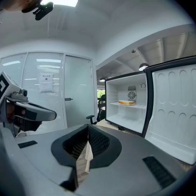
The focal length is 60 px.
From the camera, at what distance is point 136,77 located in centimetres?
39.5

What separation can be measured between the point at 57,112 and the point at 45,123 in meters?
0.428

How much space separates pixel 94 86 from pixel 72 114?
1.130 metres

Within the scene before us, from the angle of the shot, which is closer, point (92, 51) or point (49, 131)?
point (49, 131)

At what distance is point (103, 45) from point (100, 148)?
2419mm

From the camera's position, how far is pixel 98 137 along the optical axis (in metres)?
0.071

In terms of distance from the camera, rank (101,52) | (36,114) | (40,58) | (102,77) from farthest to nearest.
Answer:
(102,77) > (101,52) > (40,58) > (36,114)

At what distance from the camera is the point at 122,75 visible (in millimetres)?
457

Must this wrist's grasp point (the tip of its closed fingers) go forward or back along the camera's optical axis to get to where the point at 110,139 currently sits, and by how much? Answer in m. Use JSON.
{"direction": "back", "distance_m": 0.046}

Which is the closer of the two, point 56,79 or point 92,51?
point 56,79

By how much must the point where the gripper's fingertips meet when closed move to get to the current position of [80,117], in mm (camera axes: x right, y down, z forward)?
(-504, 553, 1542)

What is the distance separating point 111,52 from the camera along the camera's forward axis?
1.364 metres

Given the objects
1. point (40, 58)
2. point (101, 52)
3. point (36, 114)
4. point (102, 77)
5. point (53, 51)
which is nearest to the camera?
point (36, 114)

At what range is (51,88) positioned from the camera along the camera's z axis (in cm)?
112.2

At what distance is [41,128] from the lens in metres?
0.930

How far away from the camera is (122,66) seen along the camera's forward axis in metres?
4.071

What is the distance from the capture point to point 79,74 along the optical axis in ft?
5.222

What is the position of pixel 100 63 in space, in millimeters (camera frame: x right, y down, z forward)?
(122, -1154, 1752)

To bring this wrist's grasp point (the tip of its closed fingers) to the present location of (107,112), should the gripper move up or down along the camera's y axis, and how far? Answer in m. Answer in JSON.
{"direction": "down", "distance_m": 0.106}

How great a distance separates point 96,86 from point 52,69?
140.0 cm

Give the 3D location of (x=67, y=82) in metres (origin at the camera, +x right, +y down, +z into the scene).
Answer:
(-0.822, -0.423, 1.389)

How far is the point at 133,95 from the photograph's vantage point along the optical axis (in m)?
0.580

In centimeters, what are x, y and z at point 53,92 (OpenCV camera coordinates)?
(-108.5, -14.6, 116.1)

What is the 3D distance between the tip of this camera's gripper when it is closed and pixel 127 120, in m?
0.586

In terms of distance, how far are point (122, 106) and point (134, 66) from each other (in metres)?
4.441

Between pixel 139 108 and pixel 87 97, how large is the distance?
1.527m

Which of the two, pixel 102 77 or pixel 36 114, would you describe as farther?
pixel 102 77
